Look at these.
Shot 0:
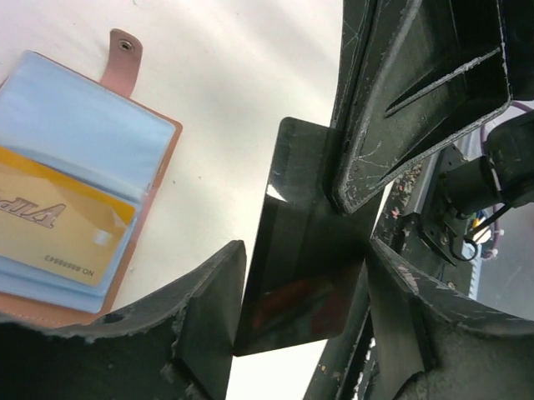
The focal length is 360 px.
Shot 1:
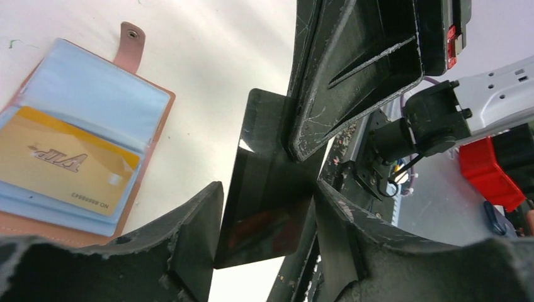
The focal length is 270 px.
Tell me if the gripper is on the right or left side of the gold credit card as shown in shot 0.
right

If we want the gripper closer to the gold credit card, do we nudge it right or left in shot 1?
left

